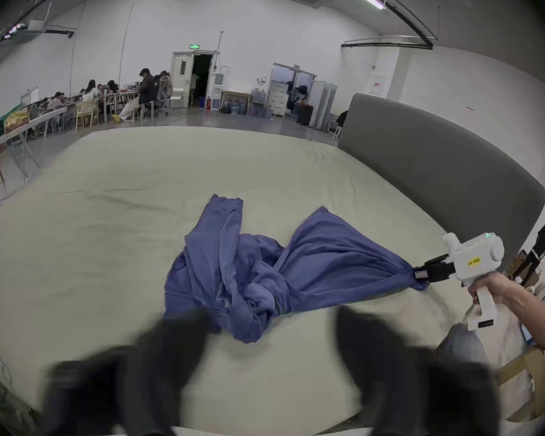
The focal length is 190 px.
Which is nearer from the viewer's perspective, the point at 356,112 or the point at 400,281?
the point at 400,281

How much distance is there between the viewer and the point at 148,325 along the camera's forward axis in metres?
0.20

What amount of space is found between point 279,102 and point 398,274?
25.548 ft

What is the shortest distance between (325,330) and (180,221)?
0.36 meters

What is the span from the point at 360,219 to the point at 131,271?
0.61m

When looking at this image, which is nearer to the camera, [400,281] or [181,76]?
[400,281]

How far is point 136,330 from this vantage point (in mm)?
187

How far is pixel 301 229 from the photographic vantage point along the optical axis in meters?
0.43

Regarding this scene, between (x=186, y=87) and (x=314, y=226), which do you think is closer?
(x=314, y=226)

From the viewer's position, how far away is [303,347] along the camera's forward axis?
0.748ft

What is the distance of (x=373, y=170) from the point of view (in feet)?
3.76

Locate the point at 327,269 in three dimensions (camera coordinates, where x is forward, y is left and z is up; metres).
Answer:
(0.349, -0.108, -0.099)

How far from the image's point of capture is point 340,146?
4.800 feet

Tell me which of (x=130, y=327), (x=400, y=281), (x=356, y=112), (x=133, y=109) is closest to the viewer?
(x=130, y=327)

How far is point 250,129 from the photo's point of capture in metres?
4.12

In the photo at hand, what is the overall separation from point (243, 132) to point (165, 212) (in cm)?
99.3

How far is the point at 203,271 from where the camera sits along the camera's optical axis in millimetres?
289

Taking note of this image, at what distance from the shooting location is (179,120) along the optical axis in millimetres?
3784

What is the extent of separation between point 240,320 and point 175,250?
7.87 inches

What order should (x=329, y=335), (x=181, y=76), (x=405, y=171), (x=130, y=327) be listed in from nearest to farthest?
(x=130, y=327), (x=329, y=335), (x=405, y=171), (x=181, y=76)

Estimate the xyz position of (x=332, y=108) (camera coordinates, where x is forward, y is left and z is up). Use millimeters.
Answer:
(6672, -2482, 4512)

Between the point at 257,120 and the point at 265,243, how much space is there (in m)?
5.89

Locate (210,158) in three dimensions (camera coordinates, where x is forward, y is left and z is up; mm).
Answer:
(711, 247, 242)
